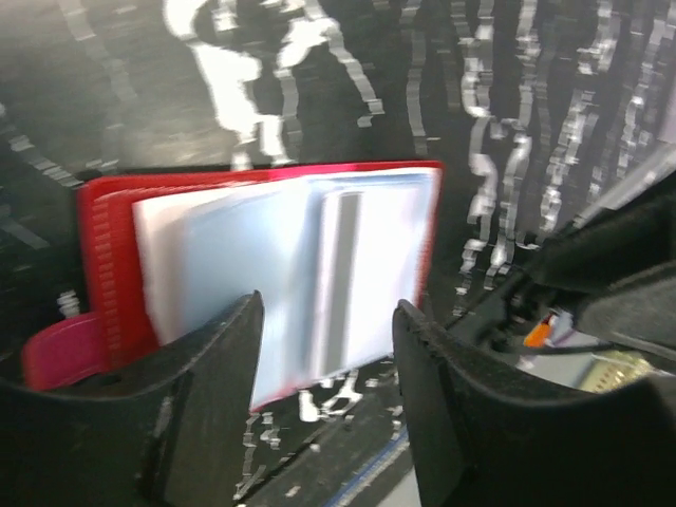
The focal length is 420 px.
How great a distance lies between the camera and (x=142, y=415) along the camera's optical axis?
0.061 m

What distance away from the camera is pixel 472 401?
0.069 meters

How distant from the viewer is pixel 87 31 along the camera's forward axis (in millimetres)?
100

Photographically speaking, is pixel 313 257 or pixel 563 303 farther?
pixel 563 303

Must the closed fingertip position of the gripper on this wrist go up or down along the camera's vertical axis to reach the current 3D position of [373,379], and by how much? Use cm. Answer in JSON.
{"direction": "down", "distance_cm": 5.5}

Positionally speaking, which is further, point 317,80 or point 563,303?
point 563,303

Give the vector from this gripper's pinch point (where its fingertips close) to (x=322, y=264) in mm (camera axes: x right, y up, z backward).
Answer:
(-1, 16, -16)

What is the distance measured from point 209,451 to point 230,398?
0.061 feet

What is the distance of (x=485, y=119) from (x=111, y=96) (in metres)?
0.191

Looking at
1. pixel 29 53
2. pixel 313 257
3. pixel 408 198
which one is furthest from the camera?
pixel 408 198

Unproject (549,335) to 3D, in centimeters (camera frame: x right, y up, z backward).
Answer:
(21.6, -7.8, -40.6)

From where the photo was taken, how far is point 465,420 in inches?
2.89

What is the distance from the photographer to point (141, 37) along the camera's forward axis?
0.355ft

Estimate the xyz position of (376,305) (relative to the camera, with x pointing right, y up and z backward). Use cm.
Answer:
(2.2, -2.4, -19.9)

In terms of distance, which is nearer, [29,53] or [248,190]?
[29,53]

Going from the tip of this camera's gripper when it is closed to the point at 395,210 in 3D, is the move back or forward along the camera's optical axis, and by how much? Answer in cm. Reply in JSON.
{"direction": "forward", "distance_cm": 3.4}

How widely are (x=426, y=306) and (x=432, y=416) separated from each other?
165mm

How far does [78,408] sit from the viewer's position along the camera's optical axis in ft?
0.152

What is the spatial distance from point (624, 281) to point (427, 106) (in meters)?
0.110

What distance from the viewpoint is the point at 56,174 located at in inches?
4.20

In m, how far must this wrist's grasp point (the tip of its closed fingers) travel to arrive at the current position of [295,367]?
0.043

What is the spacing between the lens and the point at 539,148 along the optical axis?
285mm

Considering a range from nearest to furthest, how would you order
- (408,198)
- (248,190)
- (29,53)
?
1. (29,53)
2. (248,190)
3. (408,198)

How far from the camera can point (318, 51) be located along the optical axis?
0.476 ft

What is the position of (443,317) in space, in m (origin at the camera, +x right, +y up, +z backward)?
(0.076, -0.041, -0.279)

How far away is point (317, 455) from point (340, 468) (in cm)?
3.3

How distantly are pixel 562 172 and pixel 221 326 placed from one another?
316 millimetres
